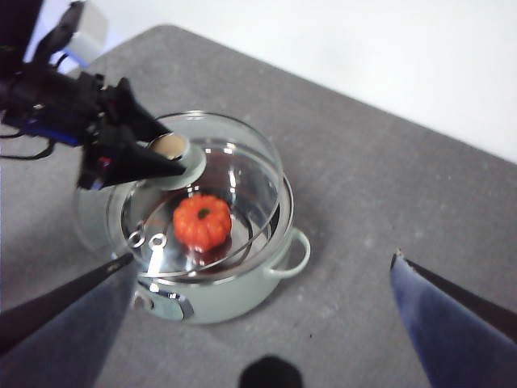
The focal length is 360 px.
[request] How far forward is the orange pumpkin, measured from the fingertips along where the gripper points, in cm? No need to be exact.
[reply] 32
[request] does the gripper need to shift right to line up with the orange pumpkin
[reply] Nope.
